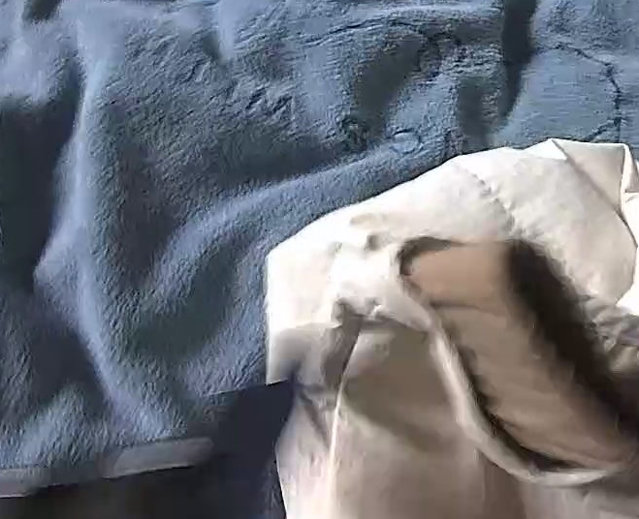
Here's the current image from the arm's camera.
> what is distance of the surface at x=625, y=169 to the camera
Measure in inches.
About 9.7 in
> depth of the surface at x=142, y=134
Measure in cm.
About 25.4 cm
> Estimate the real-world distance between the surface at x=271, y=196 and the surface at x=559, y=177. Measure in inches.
About 5.0 in
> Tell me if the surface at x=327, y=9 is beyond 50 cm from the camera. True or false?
False
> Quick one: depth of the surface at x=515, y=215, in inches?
About 9.2 in
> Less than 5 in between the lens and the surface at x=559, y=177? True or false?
False
